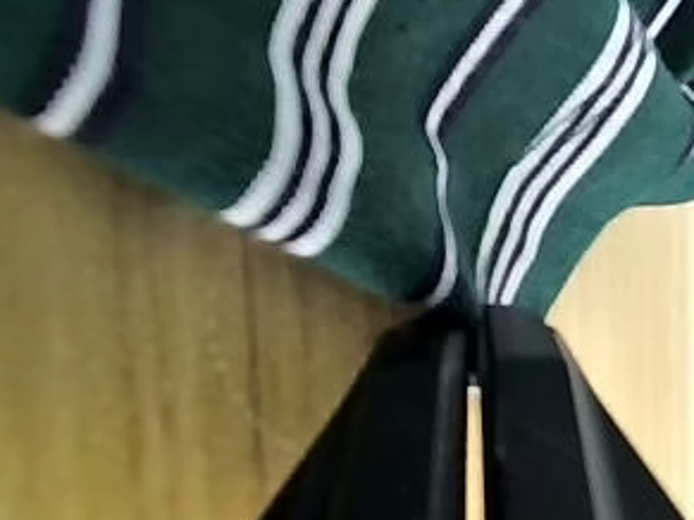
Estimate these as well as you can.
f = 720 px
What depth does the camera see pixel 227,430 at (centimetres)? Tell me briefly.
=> The range from the camera to pixel 227,430 is 9.1 cm.
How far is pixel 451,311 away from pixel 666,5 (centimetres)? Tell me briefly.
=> Going straight from pixel 451,311 to pixel 666,5 covers 8.2 cm.
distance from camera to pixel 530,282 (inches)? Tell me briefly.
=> The distance between the lens and pixel 530,282 is 4.5 in.
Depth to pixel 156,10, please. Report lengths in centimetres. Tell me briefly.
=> From the viewpoint of this photo, pixel 156,10 is 7.4 cm away.
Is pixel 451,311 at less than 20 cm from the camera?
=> Yep
